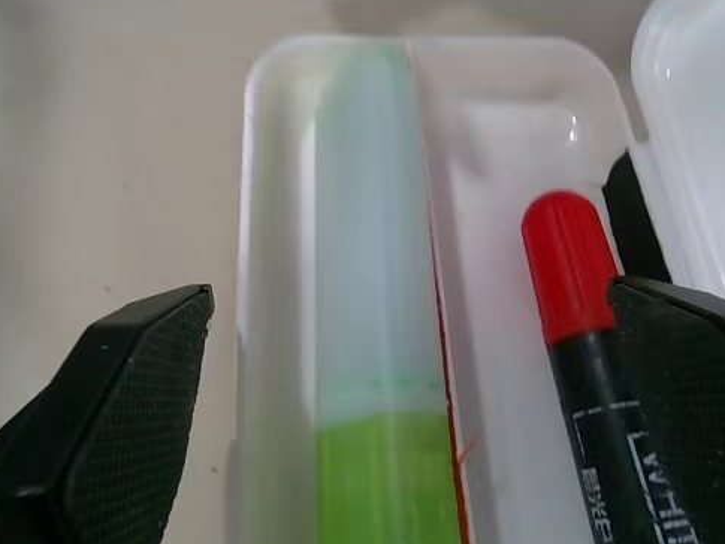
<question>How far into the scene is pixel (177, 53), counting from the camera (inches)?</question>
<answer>That's 6.1 inches.</answer>
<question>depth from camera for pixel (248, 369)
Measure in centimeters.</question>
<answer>I'd say 12.3 centimeters.</answer>
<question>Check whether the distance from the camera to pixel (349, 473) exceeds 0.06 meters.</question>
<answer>Yes.</answer>
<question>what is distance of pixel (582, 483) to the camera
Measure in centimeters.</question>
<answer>10.9 centimeters or so.</answer>
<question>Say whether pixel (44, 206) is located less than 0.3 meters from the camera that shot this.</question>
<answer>Yes.</answer>
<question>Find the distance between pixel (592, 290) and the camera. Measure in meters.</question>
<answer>I'd estimate 0.115 meters.</answer>
